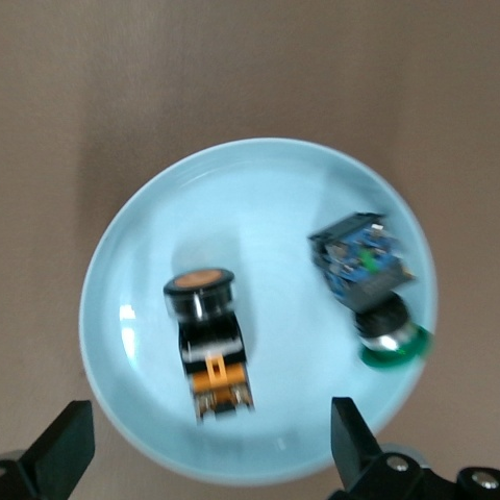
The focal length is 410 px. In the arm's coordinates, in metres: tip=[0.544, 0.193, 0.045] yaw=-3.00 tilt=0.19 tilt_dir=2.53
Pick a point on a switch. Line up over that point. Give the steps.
Switch: at (206, 343)
Where the gripper would land: (209, 376)
Error right in the image ≈ -0.001 m
Error up in the image ≈ 0.015 m
Image right, in the arm's axes = (cos(yaw), sin(yaw)) = (cos(-3.00), sin(-3.00)) = (-0.990, -0.141)
Image up, in the arm's axes = (-sin(yaw), cos(yaw)) = (0.141, -0.990)
Move = error right × image right + error up × image up = -0.001 × (-0.990, -0.141) + 0.015 × (0.141, -0.990) = (0.003, -0.015) m
New position = tip + move = (0.544, 0.193) + (0.003, -0.015) = (0.547, 0.178) m
Length of the move = √(0.003² + (-0.015)²) = 0.015 m
Lined up before moving (within 0.02 m)? 0.015 < 0.02, so yes
